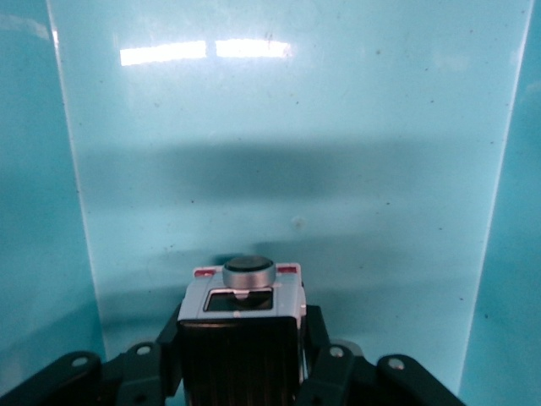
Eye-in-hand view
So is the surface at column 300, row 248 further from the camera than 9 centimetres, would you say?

Yes

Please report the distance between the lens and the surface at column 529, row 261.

About 15.7 centimetres

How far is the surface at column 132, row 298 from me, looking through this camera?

About 17.6 centimetres

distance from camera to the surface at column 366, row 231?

About 17.6 centimetres

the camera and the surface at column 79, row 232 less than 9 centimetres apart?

No

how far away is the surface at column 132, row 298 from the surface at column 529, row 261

About 20.3 centimetres

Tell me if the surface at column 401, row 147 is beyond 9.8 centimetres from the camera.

Yes

